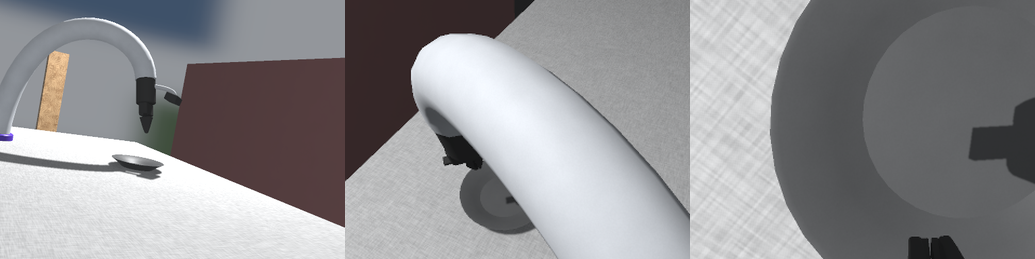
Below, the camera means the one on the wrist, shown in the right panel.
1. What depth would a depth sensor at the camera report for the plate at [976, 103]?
roughly 0.214 metres
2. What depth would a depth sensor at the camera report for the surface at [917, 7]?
roughly 0.200 metres
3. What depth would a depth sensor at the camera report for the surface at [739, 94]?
roughly 0.209 metres
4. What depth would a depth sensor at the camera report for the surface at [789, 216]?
roughly 0.224 metres
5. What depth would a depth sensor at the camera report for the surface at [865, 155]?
roughly 0.215 metres
